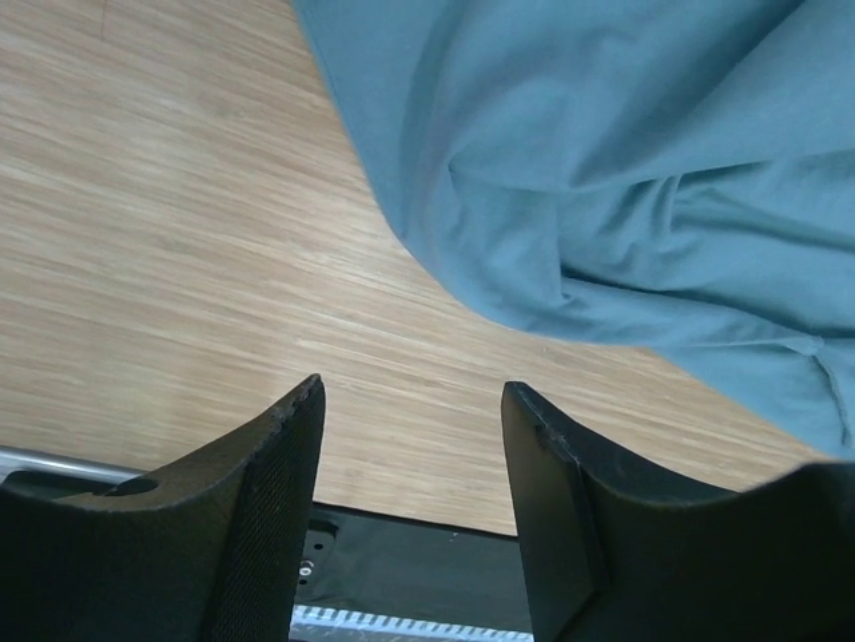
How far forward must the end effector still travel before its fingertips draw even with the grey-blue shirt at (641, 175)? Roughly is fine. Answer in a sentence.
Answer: Depth-wise, along the approach, the grey-blue shirt at (641, 175) lies in front of the fingers by 4 in.
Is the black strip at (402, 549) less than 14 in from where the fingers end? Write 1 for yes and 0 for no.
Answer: 1
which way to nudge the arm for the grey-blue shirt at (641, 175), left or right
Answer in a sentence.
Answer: To reach the grey-blue shirt at (641, 175), the hand has to go right.
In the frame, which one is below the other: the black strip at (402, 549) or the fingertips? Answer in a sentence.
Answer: The black strip at (402, 549) appears below the fingertips in the frame.
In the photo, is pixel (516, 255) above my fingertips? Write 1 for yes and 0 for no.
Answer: 1.
